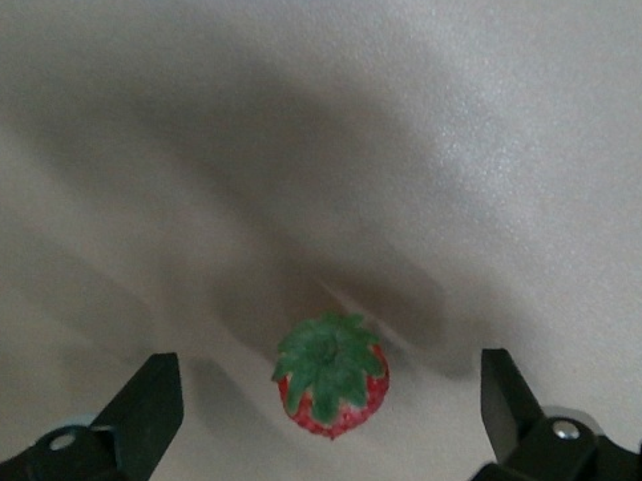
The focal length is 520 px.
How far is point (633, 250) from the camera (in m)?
0.15
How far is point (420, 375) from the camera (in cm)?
15.1
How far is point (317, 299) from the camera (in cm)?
14.6
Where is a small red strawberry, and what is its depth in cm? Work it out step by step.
Location: (331, 372)
Endpoints: (309, 320), (353, 427)
Apparent size = √((353 - 309)² + (427 - 320)²) = 116 px
Physical size ≈ 2.8 cm
Depth = focal length × physical size / apparent size = 520 × 2.8 / 116 = 12.6 cm
